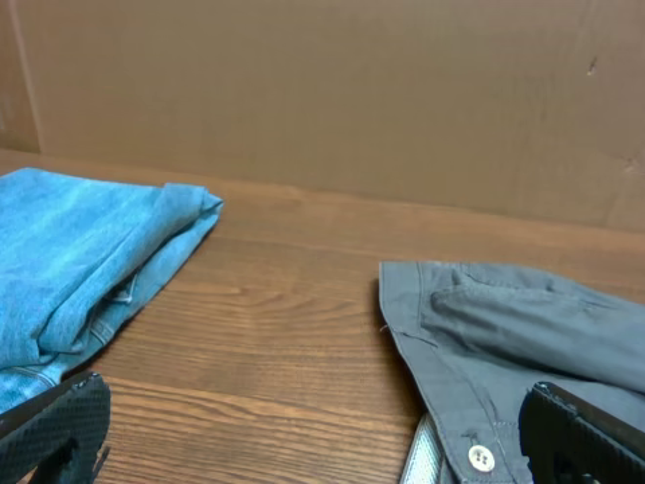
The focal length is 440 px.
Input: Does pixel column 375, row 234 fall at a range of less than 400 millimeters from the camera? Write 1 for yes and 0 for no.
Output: 0
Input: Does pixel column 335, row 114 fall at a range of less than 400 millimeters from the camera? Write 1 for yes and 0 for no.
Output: 0
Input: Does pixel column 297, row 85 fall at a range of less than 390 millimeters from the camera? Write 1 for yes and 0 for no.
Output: 0
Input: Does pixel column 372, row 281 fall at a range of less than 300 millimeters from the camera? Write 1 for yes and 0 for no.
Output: 0
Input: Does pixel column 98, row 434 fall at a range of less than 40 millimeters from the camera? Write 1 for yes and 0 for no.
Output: 0
